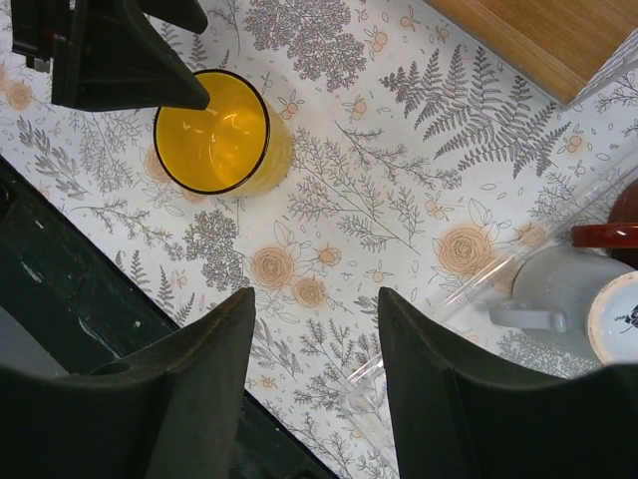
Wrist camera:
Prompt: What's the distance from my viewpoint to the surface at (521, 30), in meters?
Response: 0.303m

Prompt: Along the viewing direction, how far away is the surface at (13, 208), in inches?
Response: 16.2in

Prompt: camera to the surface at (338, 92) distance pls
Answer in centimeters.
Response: 34.3cm

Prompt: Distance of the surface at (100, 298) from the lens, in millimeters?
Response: 399mm

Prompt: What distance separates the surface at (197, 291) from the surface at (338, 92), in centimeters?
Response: 22.7cm

